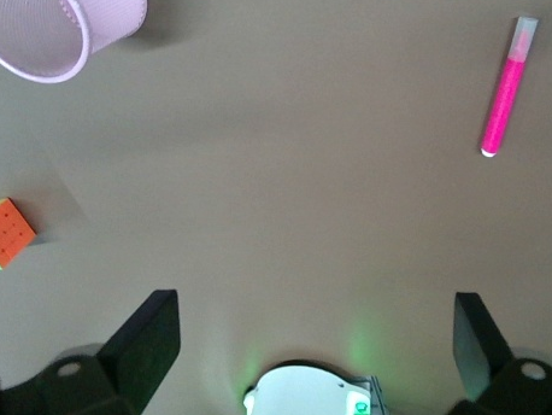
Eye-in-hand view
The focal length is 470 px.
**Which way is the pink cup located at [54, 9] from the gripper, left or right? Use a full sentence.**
Relative to the gripper, the pink cup located at [54, 9] is on the left.

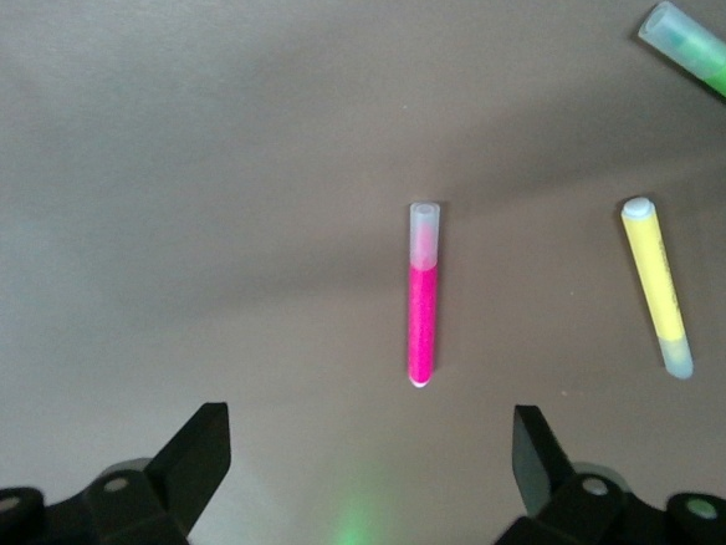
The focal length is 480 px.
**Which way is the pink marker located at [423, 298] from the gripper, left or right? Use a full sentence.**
Relative to the gripper, the pink marker located at [423, 298] is on the right.

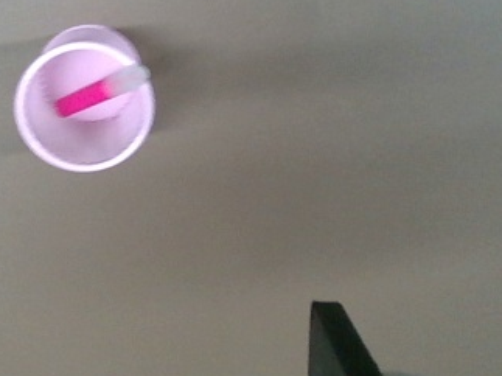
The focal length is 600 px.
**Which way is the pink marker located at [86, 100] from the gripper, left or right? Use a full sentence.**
Relative to the gripper, the pink marker located at [86, 100] is on the left.

